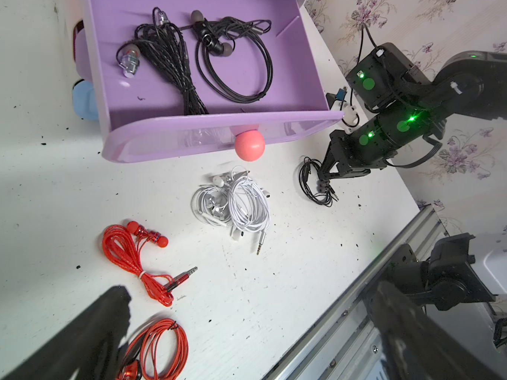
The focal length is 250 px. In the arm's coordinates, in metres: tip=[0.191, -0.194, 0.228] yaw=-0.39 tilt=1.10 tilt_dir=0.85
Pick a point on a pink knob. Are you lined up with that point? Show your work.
Pink knob: pixel (249, 144)
Going straight down, the gripper lands at: (136, 307)
Gap right in the image ≈ 0.026 m
Gap up in the image ≈ 0.096 m
Image right, in the arm's axes = (cos(yaw), sin(yaw)) = (cos(-0.39), sin(-0.39)) = (0.925, -0.380)
Image up, in the arm's axes = (-sin(yaw), cos(yaw)) = (0.380, 0.925)
Move = gap right × image right + gap up × image up = 0.026 × (0.925, -0.380) + 0.096 × (0.380, 0.925) = (0.061, 0.079) m
Target = tip + move = (0.191, -0.194) + (0.061, 0.079) = (0.252, -0.115) m
Length of the move = √(0.061² + 0.079²) = 0.100 m
Lined up (within 0.02 m)? 0.100 ≥ 0.02, so no
